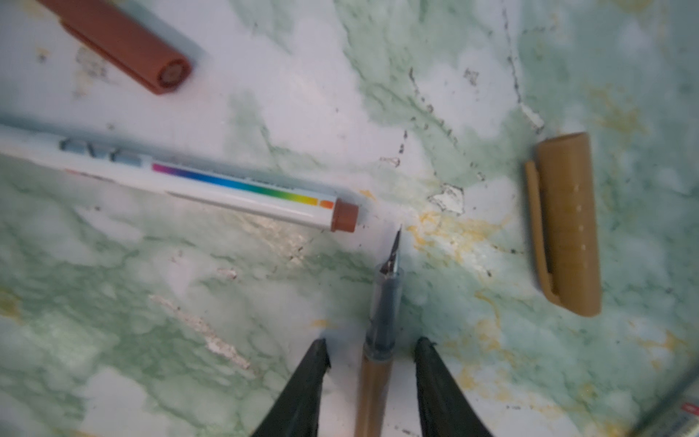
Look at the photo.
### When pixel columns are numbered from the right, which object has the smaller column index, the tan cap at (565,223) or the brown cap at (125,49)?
the tan cap

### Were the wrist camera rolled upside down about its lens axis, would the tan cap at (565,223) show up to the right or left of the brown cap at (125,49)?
left

